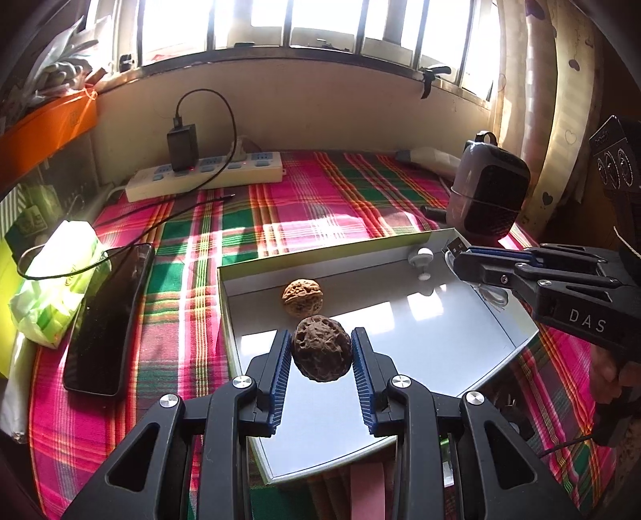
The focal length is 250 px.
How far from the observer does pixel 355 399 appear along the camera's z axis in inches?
5.89

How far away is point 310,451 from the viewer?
0.12 metres

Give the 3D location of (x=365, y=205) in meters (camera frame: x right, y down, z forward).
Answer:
(0.062, -0.090, 0.322)

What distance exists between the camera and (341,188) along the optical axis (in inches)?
14.05

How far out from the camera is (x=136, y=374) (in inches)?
5.40

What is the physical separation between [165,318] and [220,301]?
0.06 metres

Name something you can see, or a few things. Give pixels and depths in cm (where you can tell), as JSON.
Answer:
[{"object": "tray", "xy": [228, 304]}, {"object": "dark walnut", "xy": [321, 348], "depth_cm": 10.3}, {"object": "pale walnut", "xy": [303, 297], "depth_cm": 17.7}, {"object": "phone", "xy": [108, 316]}, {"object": "small white knob", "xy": [424, 253], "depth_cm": 22.4}]

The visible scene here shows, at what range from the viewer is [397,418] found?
0.211 feet

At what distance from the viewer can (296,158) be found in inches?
16.85

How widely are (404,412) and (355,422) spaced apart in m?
0.09

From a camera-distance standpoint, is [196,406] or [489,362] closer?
[196,406]

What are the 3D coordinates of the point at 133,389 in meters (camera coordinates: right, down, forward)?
(-0.138, 0.087, 0.128)

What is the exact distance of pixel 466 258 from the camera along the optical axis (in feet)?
0.46

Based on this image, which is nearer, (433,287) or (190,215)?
(433,287)

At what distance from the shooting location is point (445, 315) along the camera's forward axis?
205mm

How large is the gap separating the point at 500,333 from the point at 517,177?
0.20 metres

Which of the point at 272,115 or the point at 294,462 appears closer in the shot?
the point at 294,462

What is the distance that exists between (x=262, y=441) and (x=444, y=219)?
1.130 ft
